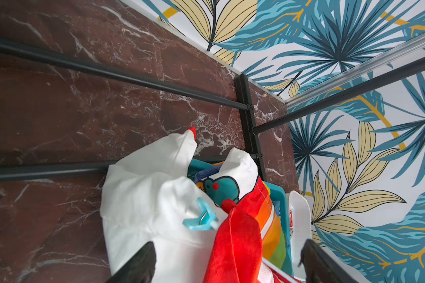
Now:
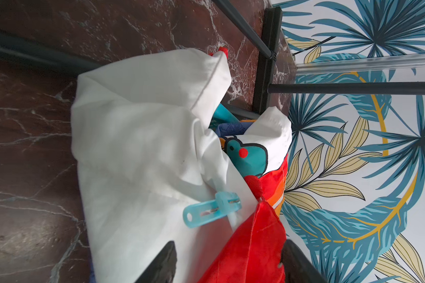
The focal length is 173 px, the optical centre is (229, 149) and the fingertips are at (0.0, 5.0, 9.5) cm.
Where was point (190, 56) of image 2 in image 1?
[168, 139]
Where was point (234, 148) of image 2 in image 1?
[209, 185]
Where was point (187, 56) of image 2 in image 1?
[166, 139]
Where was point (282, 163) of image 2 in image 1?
[255, 185]
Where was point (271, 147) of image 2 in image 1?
[236, 175]
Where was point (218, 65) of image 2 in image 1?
[185, 138]
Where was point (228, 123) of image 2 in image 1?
[204, 170]
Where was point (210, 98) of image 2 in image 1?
[183, 158]
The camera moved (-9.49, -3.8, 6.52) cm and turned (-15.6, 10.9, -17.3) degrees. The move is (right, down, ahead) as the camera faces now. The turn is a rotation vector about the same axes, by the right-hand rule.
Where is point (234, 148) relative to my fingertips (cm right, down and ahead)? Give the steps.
Same point in image 1: (209, 185)
Lens distortion: small
With the camera's turn undone = (209, 185) rotated by (15.6, -10.9, 17.3) degrees = (172, 126)
Disparity in x = 172 − 234 = -62 px
Pixels from centre = 172 − 229 = -57 px
Depth = (focal length × move right − pixels from centre × move ahead) / disparity = (173 × (-9.49) − (-57) × 6.52) / (-62) = (-1641.77 − (-371.64)) / (-62) = -1270.13 / (-62) = 20.5 cm
Right of the camera = (x − centre x) × depth / focal length = (234 − 229) × 20.5 / 173 = 0.6 cm
Down from the camera = (y − centre y) × depth / focal length = (148 − 149) × 20.5 / 173 = -0.1 cm
Offset = (right, down, depth) − fingertips = (0.6, -0.1, 20.5) − (0.0, 5.0, 9.5) = (0.6, -5.1, 11.0) cm
Between the fingers? no
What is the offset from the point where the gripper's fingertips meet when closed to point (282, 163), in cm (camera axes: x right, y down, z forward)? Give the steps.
Same point in image 1: (255, 185)
Lens distortion: small
With the camera's turn undone = (255, 185) rotated by (15.6, -10.9, 17.3) degrees = (217, 139)
Disparity in x = 217 − 282 = -65 px
Pixels from centre = 217 − 229 = -12 px
Depth = (focal length × move right − pixels from centre × move ahead) / disparity = (173 × (-9.49) − (-12) × 6.52) / (-65) = (-1641.77 − (-78.24)) / (-65) = -1563.53 / (-65) = 24.1 cm
Right of the camera ≈ 7.4 cm
Down from the camera ≈ 1.8 cm
Offset = (right, down, depth) − fingertips = (7.4, 1.8, 24.1) − (0.0, 5.0, 9.5) = (7.4, -3.2, 14.6) cm
Between the fingers? no
